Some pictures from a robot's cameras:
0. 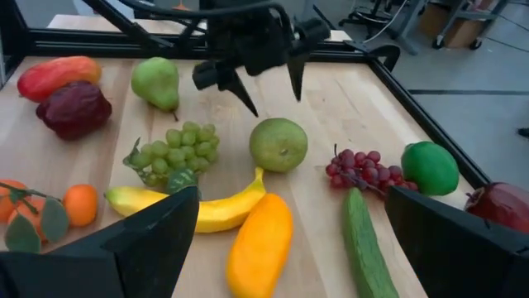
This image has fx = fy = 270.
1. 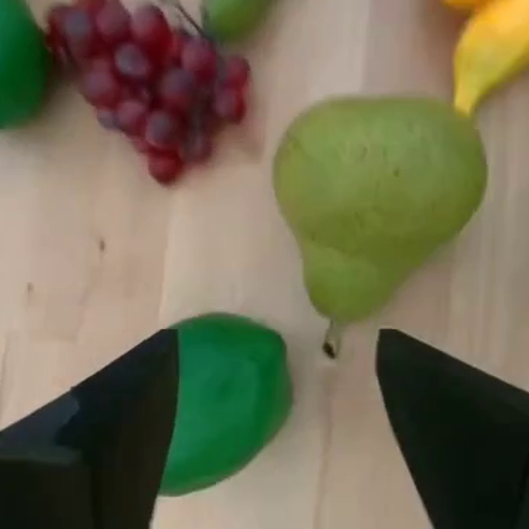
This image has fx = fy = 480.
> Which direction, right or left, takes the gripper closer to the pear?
right
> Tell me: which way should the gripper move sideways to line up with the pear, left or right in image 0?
left
